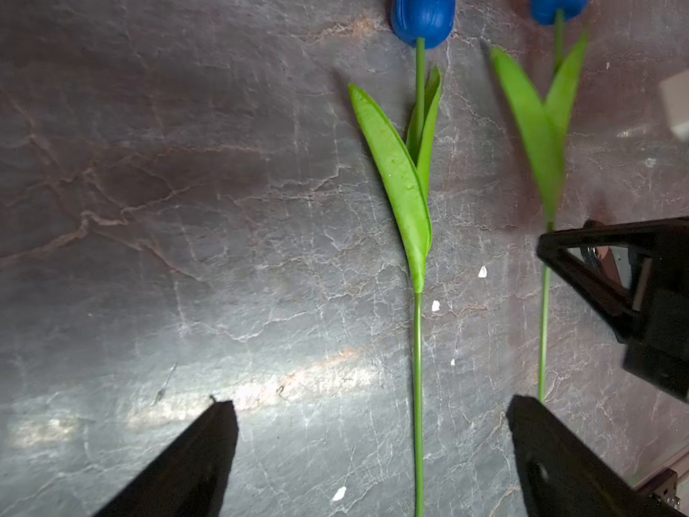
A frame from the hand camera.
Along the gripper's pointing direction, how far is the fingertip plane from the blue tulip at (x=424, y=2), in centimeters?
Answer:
About 13.5 centimeters
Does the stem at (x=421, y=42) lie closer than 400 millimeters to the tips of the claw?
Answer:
Yep
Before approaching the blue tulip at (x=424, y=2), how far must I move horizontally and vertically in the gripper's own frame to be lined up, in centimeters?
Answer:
Right by 2.6 centimeters / up by 10.9 centimeters
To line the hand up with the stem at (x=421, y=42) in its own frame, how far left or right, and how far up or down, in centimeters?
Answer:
Right by 2.6 centimeters / up by 9.2 centimeters
